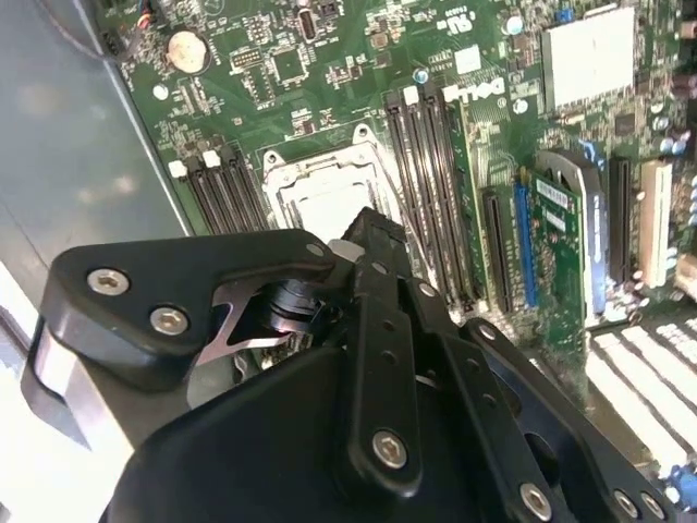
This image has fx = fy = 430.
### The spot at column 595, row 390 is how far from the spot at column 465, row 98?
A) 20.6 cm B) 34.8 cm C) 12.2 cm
A

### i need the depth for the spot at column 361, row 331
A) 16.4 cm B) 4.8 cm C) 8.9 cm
C

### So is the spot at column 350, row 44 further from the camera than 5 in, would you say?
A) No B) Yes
B

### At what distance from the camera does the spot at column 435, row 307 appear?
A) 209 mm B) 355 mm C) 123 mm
C

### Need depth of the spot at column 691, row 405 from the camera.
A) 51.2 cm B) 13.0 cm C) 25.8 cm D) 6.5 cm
C

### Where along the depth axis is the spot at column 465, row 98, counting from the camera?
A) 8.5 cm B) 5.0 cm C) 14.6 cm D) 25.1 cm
D

